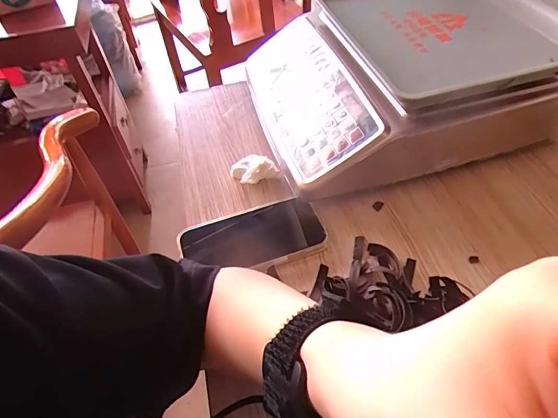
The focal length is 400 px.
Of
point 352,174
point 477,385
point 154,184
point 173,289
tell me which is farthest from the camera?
point 154,184

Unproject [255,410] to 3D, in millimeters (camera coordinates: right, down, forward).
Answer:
(-19, 160, 314)

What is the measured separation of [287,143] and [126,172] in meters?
0.779

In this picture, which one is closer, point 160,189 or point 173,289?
point 173,289

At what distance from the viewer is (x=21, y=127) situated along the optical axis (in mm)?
1159

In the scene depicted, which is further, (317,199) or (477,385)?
(317,199)

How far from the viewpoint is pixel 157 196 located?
5.271ft

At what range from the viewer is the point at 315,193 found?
0.434 m

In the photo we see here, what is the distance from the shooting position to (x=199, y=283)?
0.281m

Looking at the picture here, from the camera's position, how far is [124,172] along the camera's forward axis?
127.3cm

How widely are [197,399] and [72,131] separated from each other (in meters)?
0.743

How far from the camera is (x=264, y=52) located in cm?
58.4

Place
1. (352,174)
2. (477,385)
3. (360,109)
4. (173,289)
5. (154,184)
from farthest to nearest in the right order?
(154,184), (360,109), (352,174), (173,289), (477,385)

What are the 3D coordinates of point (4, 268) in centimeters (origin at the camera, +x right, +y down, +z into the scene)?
(-13.8, 3.0, 19.9)

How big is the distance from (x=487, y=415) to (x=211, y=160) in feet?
1.504

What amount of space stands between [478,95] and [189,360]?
363mm

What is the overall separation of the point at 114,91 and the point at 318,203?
113.5cm

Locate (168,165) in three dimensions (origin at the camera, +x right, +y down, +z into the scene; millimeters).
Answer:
(-444, -173, 1592)

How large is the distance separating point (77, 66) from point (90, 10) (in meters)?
0.763

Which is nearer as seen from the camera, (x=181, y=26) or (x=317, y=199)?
(x=317, y=199)

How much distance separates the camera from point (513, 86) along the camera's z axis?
399mm

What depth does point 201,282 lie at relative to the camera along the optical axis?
281mm

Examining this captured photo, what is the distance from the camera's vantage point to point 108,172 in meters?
1.252
